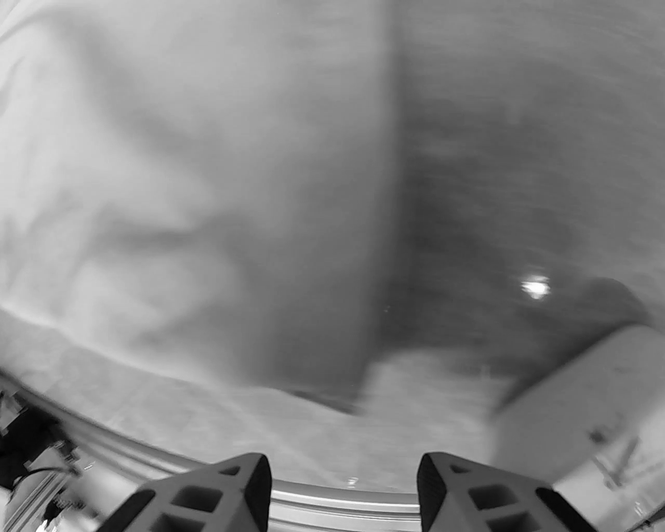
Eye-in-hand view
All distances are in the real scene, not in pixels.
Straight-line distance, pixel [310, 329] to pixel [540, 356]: 3.1 in.
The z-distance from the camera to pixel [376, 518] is 6.1 in.
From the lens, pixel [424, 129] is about 3.3 in away.
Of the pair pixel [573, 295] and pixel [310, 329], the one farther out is pixel [310, 329].
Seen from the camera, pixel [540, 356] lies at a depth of 3.8 in.
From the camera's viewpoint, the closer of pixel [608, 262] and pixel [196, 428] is pixel [608, 262].
